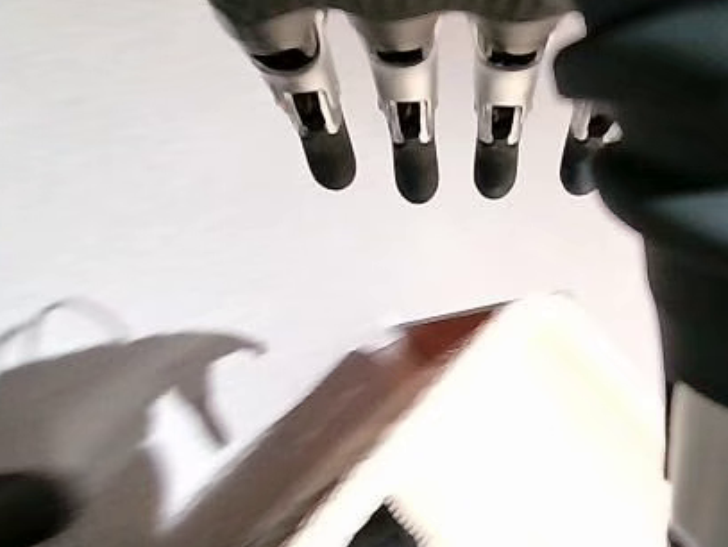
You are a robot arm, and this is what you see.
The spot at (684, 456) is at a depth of 74mm.
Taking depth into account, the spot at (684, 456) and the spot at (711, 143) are 46mm apart.
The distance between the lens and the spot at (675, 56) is 51mm.
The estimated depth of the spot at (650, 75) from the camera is 54mm.
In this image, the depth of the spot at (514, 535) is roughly 380mm.
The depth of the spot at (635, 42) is 53mm.
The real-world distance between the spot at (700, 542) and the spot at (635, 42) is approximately 72mm.
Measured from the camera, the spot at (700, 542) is 77mm away.
